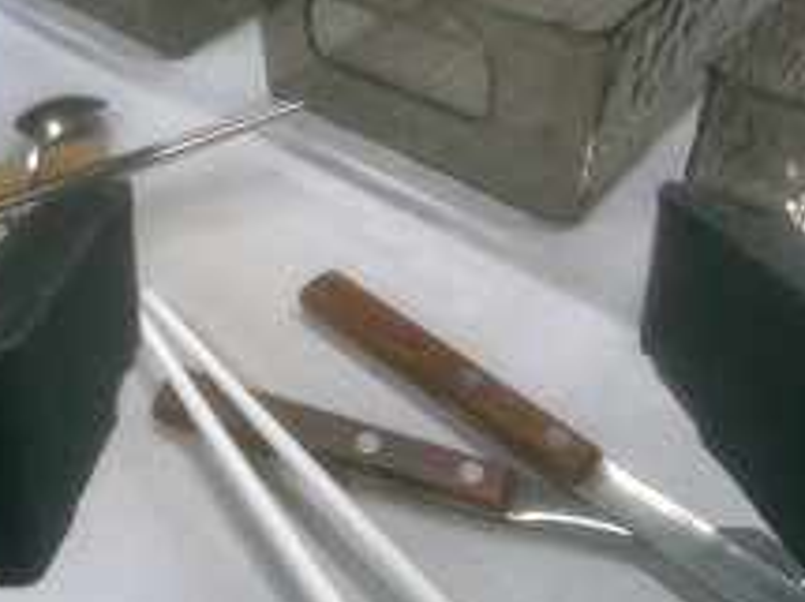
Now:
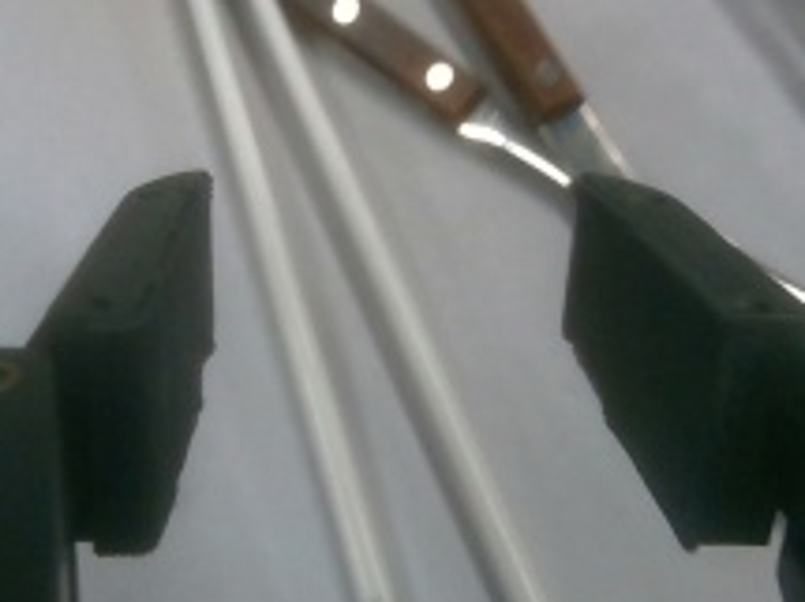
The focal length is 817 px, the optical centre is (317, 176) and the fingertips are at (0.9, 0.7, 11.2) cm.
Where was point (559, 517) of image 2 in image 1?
out of view
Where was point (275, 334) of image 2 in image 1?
out of view
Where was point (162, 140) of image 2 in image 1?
out of view
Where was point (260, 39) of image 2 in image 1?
[303, 495]
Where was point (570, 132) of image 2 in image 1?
[603, 484]
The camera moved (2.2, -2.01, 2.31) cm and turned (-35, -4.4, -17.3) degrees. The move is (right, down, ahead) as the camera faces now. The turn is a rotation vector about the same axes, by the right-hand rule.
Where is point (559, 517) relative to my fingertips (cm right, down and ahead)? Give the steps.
Same point in image 1: out of view, so can't triangulate
Estimated depth ≈ 16.9 cm
Right of the camera = (x − centre x) × depth / focal length = (559 − 317) × 16.9 / 817 = 5.0 cm
Down from the camera = (y − centre y) × depth / focal length = (517 − 176) × 16.9 / 817 = 7.1 cm
Offset = (right, down, depth) − fingertips = (5.0, 7.1, 16.9) − (0.9, 0.7, 11.2) = (4.1, 6.4, 5.7) cm
Between the fingers? no
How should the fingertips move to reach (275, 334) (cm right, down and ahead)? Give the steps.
Same point in image 1: out of view, so can't triangulate
Estimated depth ≈ 17.7 cm
Right of the camera = (x − centre x) × depth / focal length = (275 − 317) × 17.7 / 817 = -0.9 cm
Down from the camera = (y − centre y) × depth / focal length = (334 − 176) × 17.7 / 817 = 3.4 cm
Offset = (right, down, depth) − fingertips = (-0.9, 3.4, 17.7) − (0.9, 0.7, 11.2) = (-1.8, 2.7, 6.5) cm
Between the fingers? no
